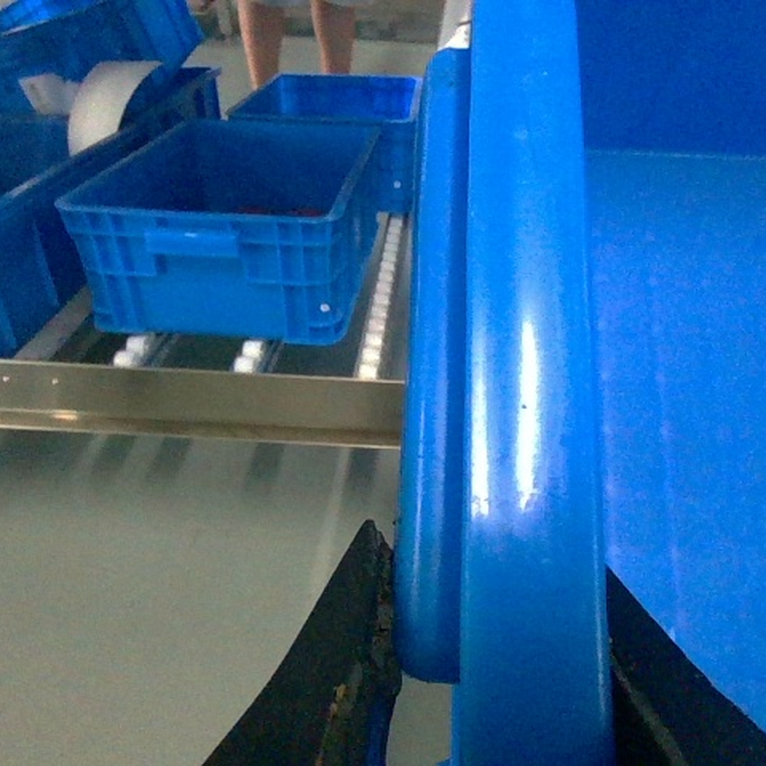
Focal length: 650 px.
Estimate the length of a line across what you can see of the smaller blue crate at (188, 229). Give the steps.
Actual span ≈ 42.9 cm
Edge pixels: (67, 225), (374, 236)
Span in the image = √((374 - 67)² + (236 - 225)²) = 307 px
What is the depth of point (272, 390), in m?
0.731
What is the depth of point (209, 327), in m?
0.801
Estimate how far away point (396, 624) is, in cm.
7.8
